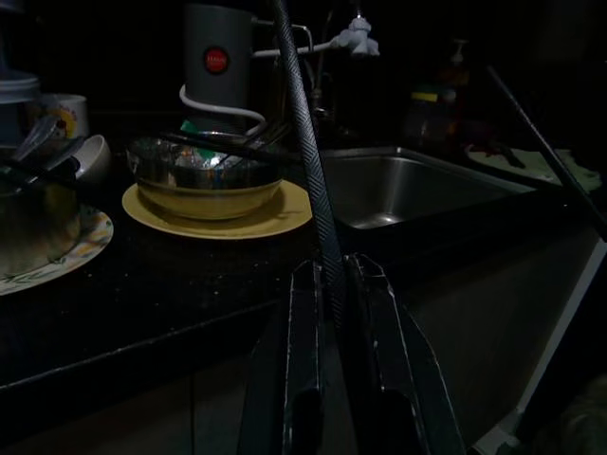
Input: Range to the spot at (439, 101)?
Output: 97.4 cm
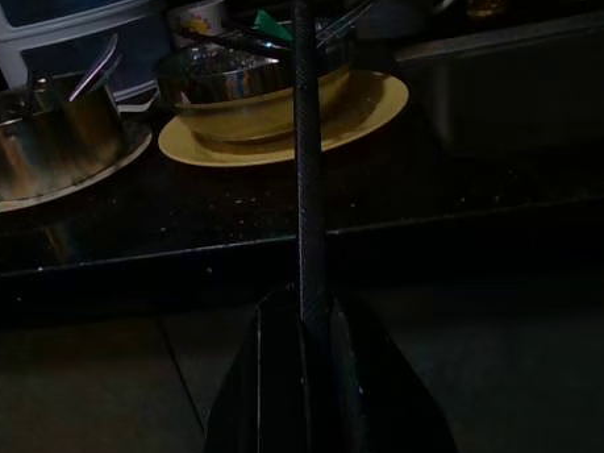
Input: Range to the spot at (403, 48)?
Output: 64.0 cm
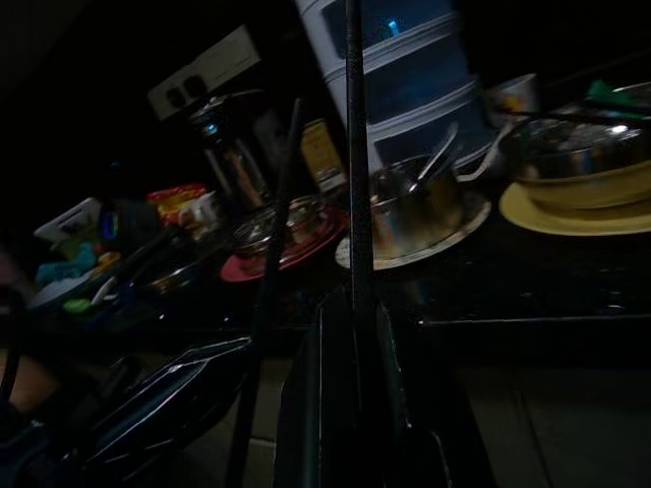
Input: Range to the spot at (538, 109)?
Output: 60.5 cm
